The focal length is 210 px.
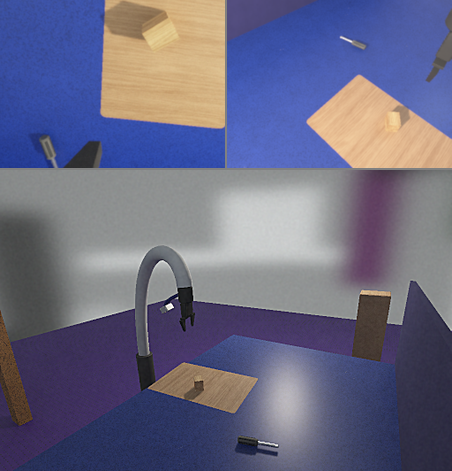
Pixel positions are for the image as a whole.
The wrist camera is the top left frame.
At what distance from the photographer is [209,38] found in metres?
0.339

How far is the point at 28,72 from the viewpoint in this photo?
426 millimetres

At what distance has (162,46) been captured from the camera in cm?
30.8

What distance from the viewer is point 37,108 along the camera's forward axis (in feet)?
1.549

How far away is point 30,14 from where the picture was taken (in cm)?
36.5

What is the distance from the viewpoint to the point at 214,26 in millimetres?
327

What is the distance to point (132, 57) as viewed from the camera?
37.9 centimetres

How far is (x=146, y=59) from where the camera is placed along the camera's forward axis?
37.6cm
